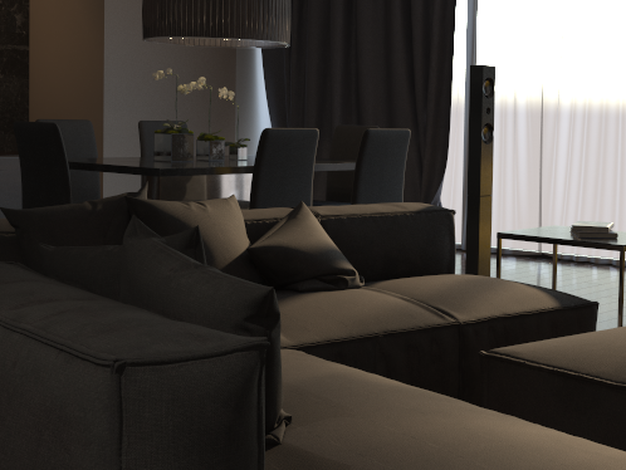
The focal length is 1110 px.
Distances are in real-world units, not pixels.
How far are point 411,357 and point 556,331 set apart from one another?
65cm

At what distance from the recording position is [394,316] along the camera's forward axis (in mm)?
3491

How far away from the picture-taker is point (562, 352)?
299cm

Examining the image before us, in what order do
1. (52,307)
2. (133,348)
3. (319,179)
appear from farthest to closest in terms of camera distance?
(319,179), (52,307), (133,348)

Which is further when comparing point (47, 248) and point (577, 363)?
point (577, 363)

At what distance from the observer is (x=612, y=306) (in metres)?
6.05

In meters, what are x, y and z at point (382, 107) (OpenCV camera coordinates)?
(0.55, -1.00, 8.67)

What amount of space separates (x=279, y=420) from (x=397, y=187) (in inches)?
152

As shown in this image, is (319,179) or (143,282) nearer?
(143,282)

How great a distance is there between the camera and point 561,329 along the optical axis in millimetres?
3783

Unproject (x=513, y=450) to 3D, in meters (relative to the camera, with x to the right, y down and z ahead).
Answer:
(0.38, 0.41, 2.08)

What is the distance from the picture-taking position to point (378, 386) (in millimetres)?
2576

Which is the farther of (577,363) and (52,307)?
(577,363)

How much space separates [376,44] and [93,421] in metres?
7.19

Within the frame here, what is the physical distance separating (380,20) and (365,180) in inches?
124

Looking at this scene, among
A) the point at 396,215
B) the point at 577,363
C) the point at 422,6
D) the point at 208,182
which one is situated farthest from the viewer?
the point at 422,6

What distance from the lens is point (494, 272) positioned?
735cm

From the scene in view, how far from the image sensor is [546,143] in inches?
312

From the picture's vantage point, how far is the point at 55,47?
864 centimetres

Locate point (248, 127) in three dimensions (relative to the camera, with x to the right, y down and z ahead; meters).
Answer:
(-0.53, -0.90, 9.40)

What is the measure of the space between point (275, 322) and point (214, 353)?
35 centimetres

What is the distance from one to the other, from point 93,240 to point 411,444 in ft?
5.52

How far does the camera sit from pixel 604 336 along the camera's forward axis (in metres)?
3.13
